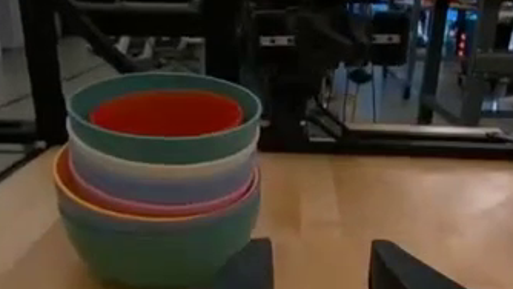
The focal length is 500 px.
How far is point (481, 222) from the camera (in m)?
0.545
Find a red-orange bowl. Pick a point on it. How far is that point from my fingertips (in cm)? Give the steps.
Where the fingertips would meet: at (315, 262), depth ≈ 10.9 cm
Red-orange bowl: at (168, 112), depth ≈ 44.9 cm
Forward = object depth - fingertip depth = 44.9 - 10.9 = 34.0 cm
Right of the fingertips ≈ -9.9 cm
Down from the fingertips ≈ -7.6 cm
Total distance = √(forward² + right² + down²) = √(34.0² + (-9.9)² + (-7.6)²) = 36.2 cm
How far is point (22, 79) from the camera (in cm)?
481.3
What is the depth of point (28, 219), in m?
0.532
